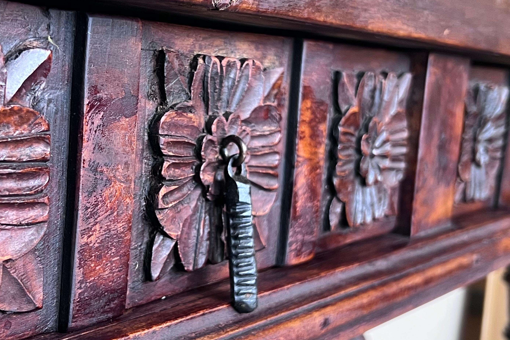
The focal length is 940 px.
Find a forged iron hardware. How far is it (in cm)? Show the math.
Position in the image: (239, 228)
Edges: (233, 135), (244, 311)
Size in pixels = sqrt((244 - 233)**2 + (311 - 135)**2) = 176 px
Actual size ~ 6.0 cm
Distance = focal length * actual size / size in pixels = 940 * 6.0 / 176 = 32.0 cm
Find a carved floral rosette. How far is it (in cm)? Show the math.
Position in the image: (199, 153)
Edges: (185, 268), (232, 58)
Size in pixels = sqrt((232 - 185)**2 + (268 - 58)**2) = 215 px
Actual size ~ 7.4 cm
Distance = focal length * actual size / size in pixels = 940 * 7.4 / 215 = 32.4 cm
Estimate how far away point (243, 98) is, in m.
0.333
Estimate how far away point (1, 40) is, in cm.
26.8
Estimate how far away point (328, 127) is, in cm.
38.2
